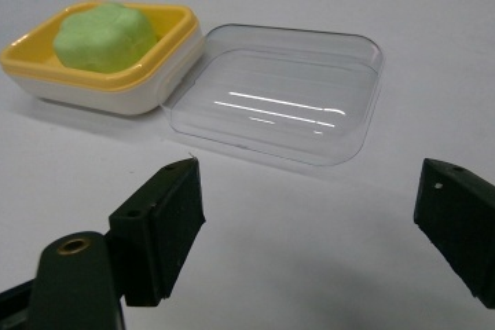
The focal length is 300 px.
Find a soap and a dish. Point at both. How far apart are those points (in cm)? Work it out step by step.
Soap: at (105, 37), depth ≈ 19.3 cm
Dish: at (110, 98), depth ≈ 18.6 cm
Difference across the image ≈ 4.2 cm
Depth difference = 19.3 − 18.6 = 0.7 cm
Straight-line distance = √(difference across the image² + depth difference²) = √(4.2² + 0.7²) = 4.3 cm
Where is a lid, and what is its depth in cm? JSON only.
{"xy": [277, 92], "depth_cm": 20.4}
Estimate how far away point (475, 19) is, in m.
0.231
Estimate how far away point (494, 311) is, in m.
0.114
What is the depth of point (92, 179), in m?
0.178
